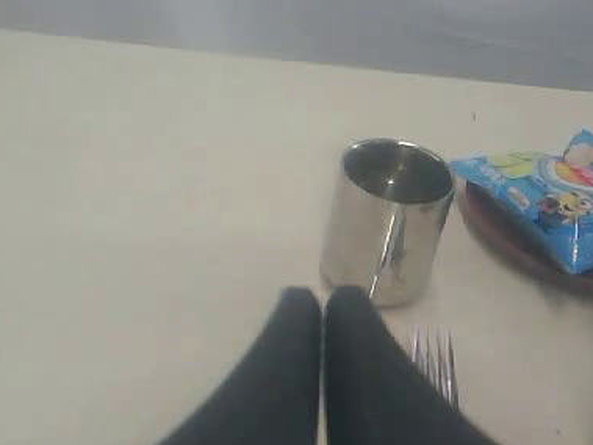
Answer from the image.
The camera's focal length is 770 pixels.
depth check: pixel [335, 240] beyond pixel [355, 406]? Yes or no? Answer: Yes.
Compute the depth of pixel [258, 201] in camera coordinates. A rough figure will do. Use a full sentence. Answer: The depth at pixel [258, 201] is 544 millimetres.
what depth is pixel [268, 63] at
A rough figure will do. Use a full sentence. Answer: As far as I can tell, pixel [268, 63] is 723 millimetres from the camera.
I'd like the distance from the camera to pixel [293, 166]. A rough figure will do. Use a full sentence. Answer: The depth of pixel [293, 166] is 585 millimetres.
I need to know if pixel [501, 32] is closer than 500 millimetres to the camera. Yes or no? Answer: No.
